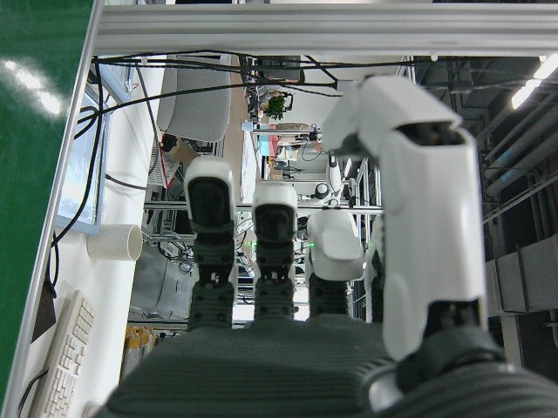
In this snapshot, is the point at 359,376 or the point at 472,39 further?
the point at 472,39

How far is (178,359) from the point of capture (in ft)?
0.347

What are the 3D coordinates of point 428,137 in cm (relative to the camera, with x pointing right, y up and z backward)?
(3.8, 1.9, -10.3)

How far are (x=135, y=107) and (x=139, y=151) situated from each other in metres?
0.126

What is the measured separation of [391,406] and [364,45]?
498 mm

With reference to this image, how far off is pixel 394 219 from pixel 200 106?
6.111 feet

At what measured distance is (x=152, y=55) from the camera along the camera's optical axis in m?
0.538

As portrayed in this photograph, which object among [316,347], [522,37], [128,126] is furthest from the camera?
[128,126]

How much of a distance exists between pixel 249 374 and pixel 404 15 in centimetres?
52.7

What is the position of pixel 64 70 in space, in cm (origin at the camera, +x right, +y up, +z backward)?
(-17.1, 11.3, -32.0)

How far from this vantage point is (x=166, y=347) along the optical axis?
112mm

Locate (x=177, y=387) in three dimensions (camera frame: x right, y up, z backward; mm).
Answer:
(-25, -43, -98)

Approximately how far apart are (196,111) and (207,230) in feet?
5.736

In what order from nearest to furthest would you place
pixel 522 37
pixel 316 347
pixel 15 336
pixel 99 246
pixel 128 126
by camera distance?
pixel 316 347 < pixel 15 336 < pixel 522 37 < pixel 99 246 < pixel 128 126

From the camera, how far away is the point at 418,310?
9.8 centimetres

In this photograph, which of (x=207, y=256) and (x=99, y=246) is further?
(x=99, y=246)

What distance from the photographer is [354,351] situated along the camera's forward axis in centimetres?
11.1

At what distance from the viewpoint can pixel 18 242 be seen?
0.271m

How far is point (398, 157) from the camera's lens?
4.12 inches

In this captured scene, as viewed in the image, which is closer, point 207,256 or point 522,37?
point 207,256

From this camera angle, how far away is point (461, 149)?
0.332 feet

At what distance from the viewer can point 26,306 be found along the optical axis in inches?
11.05

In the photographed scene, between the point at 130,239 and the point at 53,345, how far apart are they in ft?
0.905
